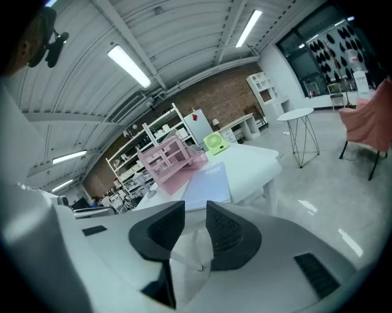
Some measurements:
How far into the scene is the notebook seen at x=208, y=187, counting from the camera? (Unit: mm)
Roughly 319 millimetres.
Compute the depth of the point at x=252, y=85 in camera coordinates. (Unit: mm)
Roughly 2387 millimetres.
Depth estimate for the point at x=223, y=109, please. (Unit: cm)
Roughly 279.2 centimetres.
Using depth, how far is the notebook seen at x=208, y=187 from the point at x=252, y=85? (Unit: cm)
Roughly 380.7 centimetres.
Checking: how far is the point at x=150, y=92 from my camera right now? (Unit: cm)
Roughly 230.8 centimetres.
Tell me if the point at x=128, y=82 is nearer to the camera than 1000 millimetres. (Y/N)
N.
